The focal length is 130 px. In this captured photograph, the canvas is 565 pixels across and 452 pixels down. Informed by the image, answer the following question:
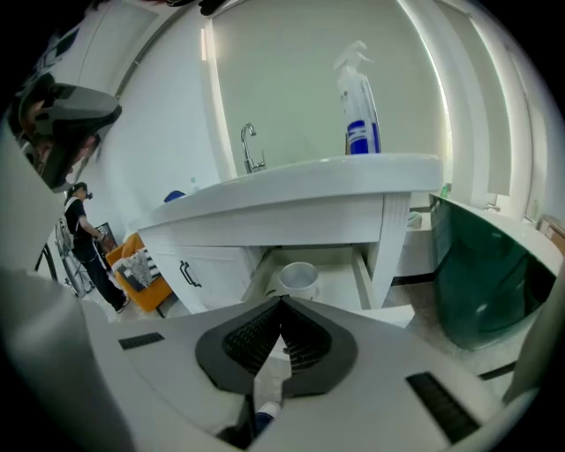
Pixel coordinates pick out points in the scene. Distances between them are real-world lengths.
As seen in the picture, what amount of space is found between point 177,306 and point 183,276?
0.78 m

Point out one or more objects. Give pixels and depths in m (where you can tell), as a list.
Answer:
- sink (300,190): 0.176 m
- white cup (298,278): 0.290 m
- spray bottle (361,106)
- drawer (360,280): 0.262 m

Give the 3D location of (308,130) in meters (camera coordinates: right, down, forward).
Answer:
(0.156, -0.604, 0.671)

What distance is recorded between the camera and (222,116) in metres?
0.73

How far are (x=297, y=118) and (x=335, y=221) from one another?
79.2 cm

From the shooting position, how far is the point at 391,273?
0.22m

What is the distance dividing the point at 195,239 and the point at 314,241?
331 mm

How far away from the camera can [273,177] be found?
17.9 centimetres

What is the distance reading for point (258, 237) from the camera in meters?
0.28

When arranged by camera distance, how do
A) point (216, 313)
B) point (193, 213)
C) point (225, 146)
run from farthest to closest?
point (225, 146), point (193, 213), point (216, 313)

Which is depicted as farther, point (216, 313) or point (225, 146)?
point (225, 146)

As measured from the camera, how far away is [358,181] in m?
0.15

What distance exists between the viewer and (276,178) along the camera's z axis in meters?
0.18

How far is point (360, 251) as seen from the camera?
12.18 inches

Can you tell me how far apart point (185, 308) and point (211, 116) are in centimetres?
147.5

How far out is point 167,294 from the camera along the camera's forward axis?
825mm

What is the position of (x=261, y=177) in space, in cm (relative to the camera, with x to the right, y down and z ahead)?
(-3.0, -7.9, 18.3)

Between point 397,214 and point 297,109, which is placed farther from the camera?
point 297,109
